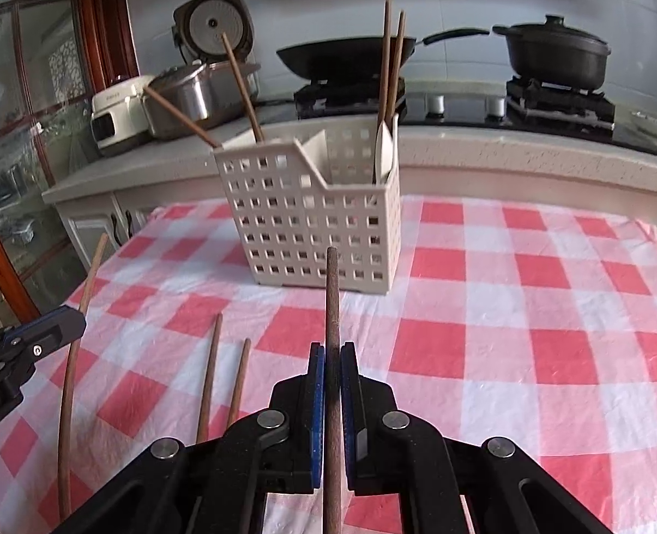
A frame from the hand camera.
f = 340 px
Q1. What's the camera's distance to point 384,81? Roughly is fine. Write numbers in words.
A1. twenty-six centimetres

Q2. quick q: point 312,525 under 10 centimetres from the cam?
A2. no

Q3. Point 193,365 is how far from point 312,525? Roughly is fine. Write numbers in words.
A3. seventeen centimetres

Q4. Give the depth of point 592,328 relative to the camera. Roughly is fine. Write numbers in words.
A4. twenty-two centimetres

